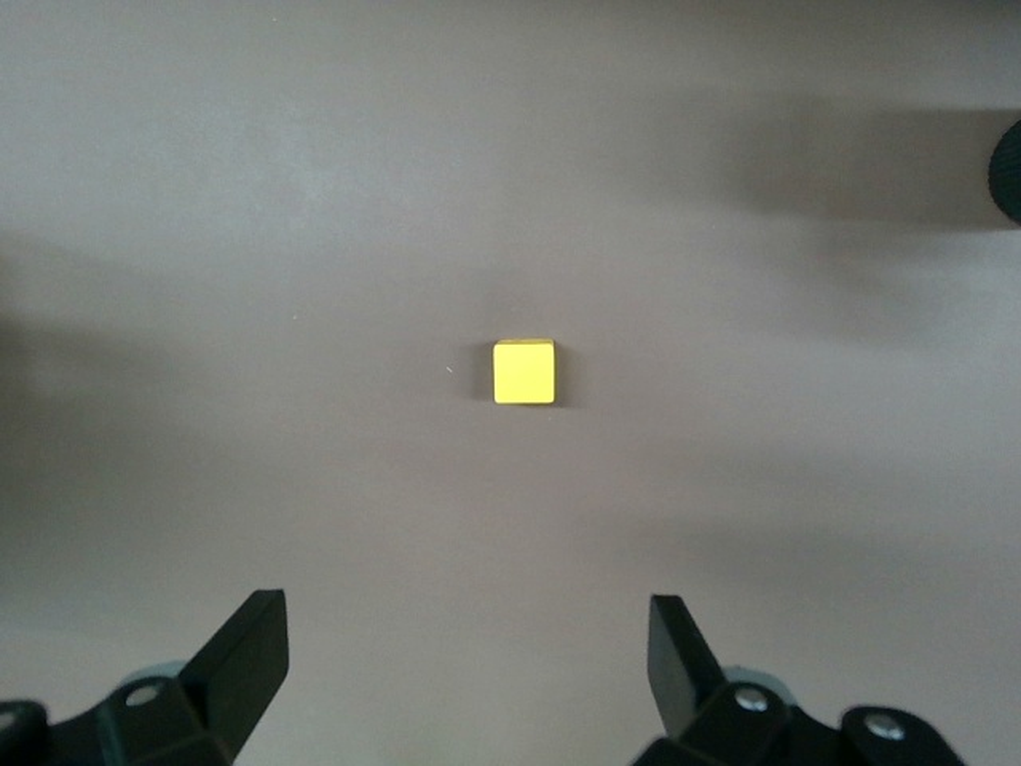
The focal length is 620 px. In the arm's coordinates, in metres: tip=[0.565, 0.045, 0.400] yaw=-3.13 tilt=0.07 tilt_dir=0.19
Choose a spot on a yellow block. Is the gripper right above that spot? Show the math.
Yellow block: pixel (524, 371)
Where the gripper would land: (526, 402)
Offset right in the image ≈ -0.003 m
Offset up in the image ≈ 0.026 m
Image right, in the arm's axes = (cos(yaw), sin(yaw)) = (cos(-3.13), sin(-3.13)) = (-1.000, -0.012)
Image up, in the arm's axes = (-sin(yaw), cos(yaw)) = (0.012, -1.000)
Move = offset right × image right + offset up × image up = -0.003 × (-1.000, -0.012) + 0.026 × (0.012, -1.000) = (0.003, -0.026) m
Target = tip + move = (0.565, 0.045) + (0.003, -0.026) = (0.568, 0.019) m
Length of the move = √(0.003² + (-0.026)²) = 0.026 m
Lined up (within 0.02 m)? 0.026 ≥ 0.02, so no
